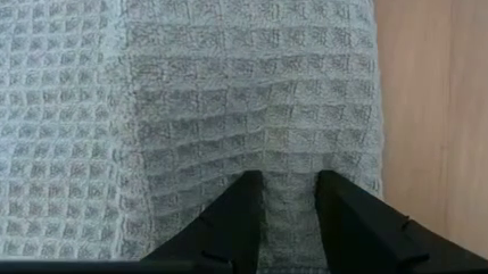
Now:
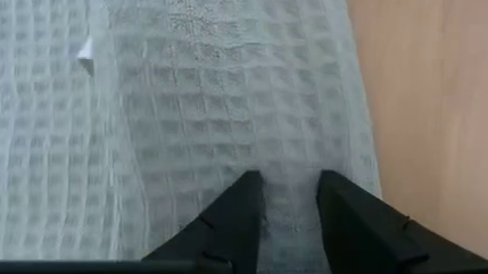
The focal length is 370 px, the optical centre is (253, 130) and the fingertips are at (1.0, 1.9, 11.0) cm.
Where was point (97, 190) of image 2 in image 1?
[98, 200]
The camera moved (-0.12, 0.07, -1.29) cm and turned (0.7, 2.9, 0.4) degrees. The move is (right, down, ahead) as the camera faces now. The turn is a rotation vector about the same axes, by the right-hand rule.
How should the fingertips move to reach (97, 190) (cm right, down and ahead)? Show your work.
Same point in image 1: (98, 200)
Lens distortion: small
With the camera's turn undone = (98, 200) rotated by (-0.7, -2.9, -0.4) degrees = (76, 208)
Disparity in x = 76 - 97 = -21 px
Pixels from centre = 76 - 253 = -177 px
Depth = (focal length * move right - pixels from centre * move ahead) / disparity = (370 * (-0.12) - (-177) * (-1.29)) / (-21) = (-44.4 - 228.33) / (-21) = -272.73 / (-21) = 13.0 cm
Right of the camera = (x - centre x) * depth / focal length = (97 - 253) * 13.0 / 370 = -5.5 cm
Down from the camera = (y - centre y) * depth / focal length = (190 - 130) * 13.0 / 370 = 2.1 cm
Offset = (right, down, depth) - fingertips = (-5.5, 2.1, 13.0) - (1.0, 1.9, 11.0) = (-6.5, 0.2, 2.0) cm
Between the fingers? no
